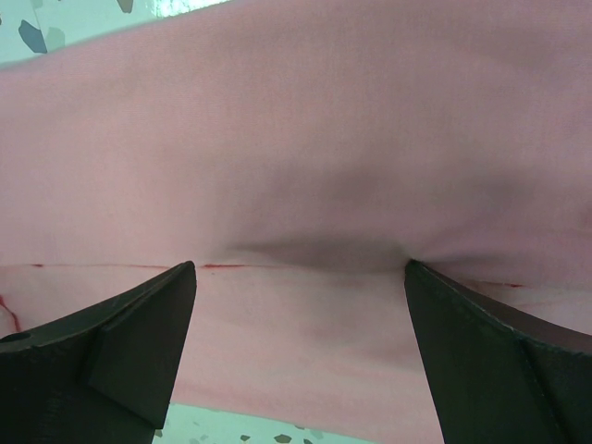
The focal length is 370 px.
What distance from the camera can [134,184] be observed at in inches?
7.16

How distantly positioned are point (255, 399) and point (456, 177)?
0.181m

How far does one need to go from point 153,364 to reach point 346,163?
95 millimetres

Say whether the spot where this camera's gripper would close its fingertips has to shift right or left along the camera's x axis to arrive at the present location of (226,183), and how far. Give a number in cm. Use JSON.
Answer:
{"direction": "left", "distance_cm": 3.3}

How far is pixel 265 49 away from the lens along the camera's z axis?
0.131 meters

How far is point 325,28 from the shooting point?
0.122 m

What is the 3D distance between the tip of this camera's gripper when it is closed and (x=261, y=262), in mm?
33

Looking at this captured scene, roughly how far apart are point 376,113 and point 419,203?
38mm

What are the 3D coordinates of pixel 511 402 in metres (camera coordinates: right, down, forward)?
(0.043, 0.036, 0.074)

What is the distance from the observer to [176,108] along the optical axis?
6.09 inches

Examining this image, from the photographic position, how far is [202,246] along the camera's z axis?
185 mm

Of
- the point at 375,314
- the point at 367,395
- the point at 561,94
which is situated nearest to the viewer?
the point at 561,94

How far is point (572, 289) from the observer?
133mm

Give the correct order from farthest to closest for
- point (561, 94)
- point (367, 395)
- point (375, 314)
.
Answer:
1. point (367, 395)
2. point (375, 314)
3. point (561, 94)

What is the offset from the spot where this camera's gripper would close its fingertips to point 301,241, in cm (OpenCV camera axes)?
(0.0, -1.2, 1.4)

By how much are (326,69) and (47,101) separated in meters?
0.143

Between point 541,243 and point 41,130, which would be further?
point 41,130

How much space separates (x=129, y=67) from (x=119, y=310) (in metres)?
0.111

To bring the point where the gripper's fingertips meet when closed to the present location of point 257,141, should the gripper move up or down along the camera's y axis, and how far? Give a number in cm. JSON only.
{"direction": "up", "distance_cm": 5.3}

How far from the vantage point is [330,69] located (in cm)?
12.7

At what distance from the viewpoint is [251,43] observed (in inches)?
5.21

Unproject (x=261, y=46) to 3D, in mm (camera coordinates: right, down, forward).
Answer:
(-15, -66, 131)

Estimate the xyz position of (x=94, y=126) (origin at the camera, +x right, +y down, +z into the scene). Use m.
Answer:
(-0.101, -0.049, 0.174)

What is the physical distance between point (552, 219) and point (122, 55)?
17.9 centimetres

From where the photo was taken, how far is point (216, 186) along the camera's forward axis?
6.52 inches

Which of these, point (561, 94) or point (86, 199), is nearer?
point (561, 94)

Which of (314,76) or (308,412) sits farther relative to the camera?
(308,412)
